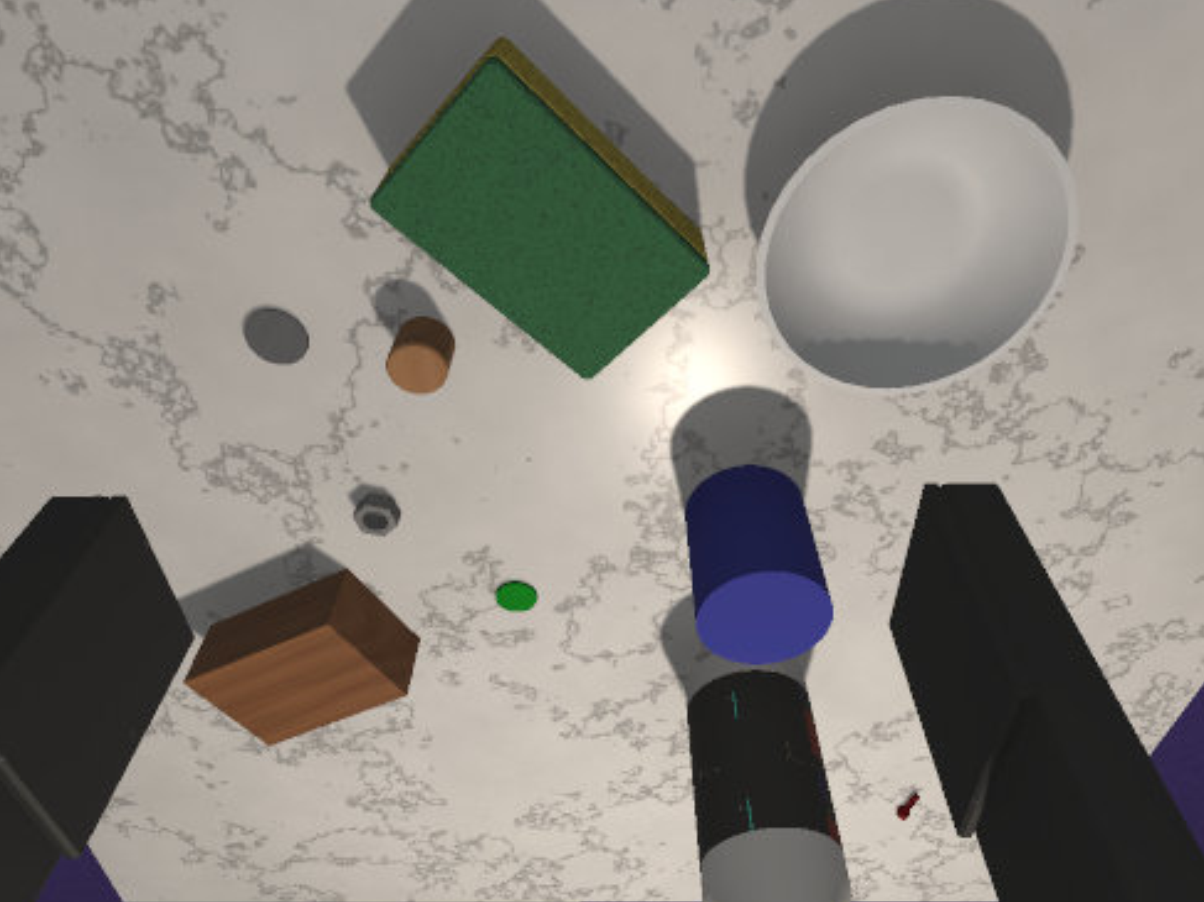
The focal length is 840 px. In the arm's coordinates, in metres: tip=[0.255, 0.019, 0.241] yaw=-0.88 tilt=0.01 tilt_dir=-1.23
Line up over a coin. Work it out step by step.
Coin: at (275, 337)
Going straight down, the gripper lands at: (587, 64)
Offset right in the picture ~ -0.116 m
Offset up in the picture ~ -0.091 m
Picture right, in the arm's axes = (cos(yaw), sin(yaw)) = (cos(-0.88), sin(-0.88)) = (0.637, -0.771)
Picture up, in the arm's axes = (-sin(yaw), cos(yaw)) = (0.771, 0.637)
Move = offset right * picture right + offset up * picture up = -0.116 * (0.637, -0.771) + (-0.091) * (0.771, 0.637) = (-0.144, 0.031) m
Goal = tip + move = (0.255, 0.019) + (-0.144, 0.031) = (0.111, 0.050) m
Length of the move = sqrt((-0.144)**2 + 0.031**2) = 0.147 m
Lined up to begin with (within 0.02 m)? 0.147 >= 0.02, so no
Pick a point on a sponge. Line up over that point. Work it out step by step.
Sponge: at (542, 213)
Going straight down, the gripper lands at: (587, 64)
Offset right in the picture ~ -0.014 m
Offset up in the picture ~ -0.035 m
Picture right, in the arm's axes = (cos(yaw), sin(yaw)) = (cos(-0.88), sin(-0.88)) = (0.637, -0.771)
Picture up, in the arm's axes = (-sin(yaw), cos(yaw)) = (0.771, 0.637)
Move = offset right * picture right + offset up * picture up = -0.014 * (0.637, -0.771) + (-0.035) * (0.771, 0.637) = (-0.036, -0.012) m
Goal = tip + move = (0.255, 0.019) + (-0.036, -0.012) = (0.219, 0.007) m
Length of the move = sqrt((-0.036)**2 + (-0.012)**2) = 0.038 m
Lined up to begin with (within 0.02 m)? 0.038 >= 0.02, so no
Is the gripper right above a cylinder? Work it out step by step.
Cylinder: at (421, 354)
Going straight down, the gripper lands at: (587, 64)
Offset right in the picture ~ -0.061 m
Offset up in the picture ~ -0.087 m
Picture right, in the arm's axes = (cos(yaw), sin(yaw)) = (cos(-0.88), sin(-0.88)) = (0.637, -0.771)
Picture up, in the arm's axes = (-sin(yaw), cos(yaw)) = (0.771, 0.637)
Move = offset right * picture right + offset up * picture up = -0.061 * (0.637, -0.771) + (-0.087) * (0.771, 0.637) = (-0.106, -0.008) m
Goal = tip + move = (0.255, 0.019) + (-0.106, -0.008) = (0.149, 0.011) m
Length of the move = sqrt((-0.106)**2 + (-0.008)**2) = 0.106 m
Lined up (within 0.02 m)? 0.106 >= 0.02, so no
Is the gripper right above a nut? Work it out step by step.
Nut: at (377, 522)
Going straight down, the gripper lands at: (587, 64)
Offset right in the picture ~ -0.097 m
Offset up in the picture ~ -0.179 m
Picture right, in the arm's axes = (cos(yaw), sin(yaw)) = (cos(-0.88), sin(-0.88)) = (0.637, -0.771)
Picture up, in the arm's axes = (-sin(yaw), cos(yaw)) = (0.771, 0.637)
Move = offset right * picture right + offset up * picture up = -0.097 * (0.637, -0.771) + (-0.179) * (0.771, 0.637) = (-0.200, -0.039) m
Goal = tip + move = (0.255, 0.019) + (-0.200, -0.039) = (0.055, -0.020) m
Length of the move = sqrt((-0.200)**2 + (-0.039)**2) = 0.204 m
Lined up (within 0.02 m)? 0.204 >= 0.02, so no
